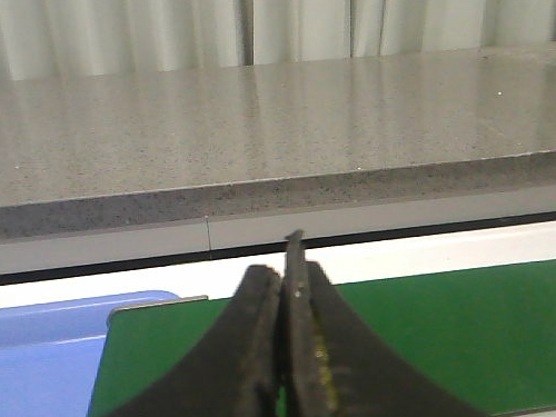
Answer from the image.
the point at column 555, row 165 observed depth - 25.4 inches.
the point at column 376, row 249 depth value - 25.4 inches.
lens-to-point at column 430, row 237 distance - 26.1 inches.
